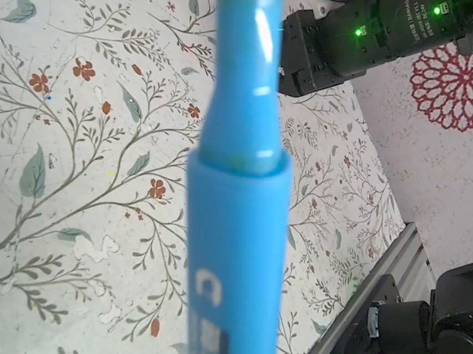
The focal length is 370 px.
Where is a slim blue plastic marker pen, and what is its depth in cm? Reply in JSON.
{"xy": [237, 162], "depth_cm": 4.8}
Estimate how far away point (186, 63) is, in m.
0.35
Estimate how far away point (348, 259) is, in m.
0.48
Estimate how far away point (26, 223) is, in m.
0.21
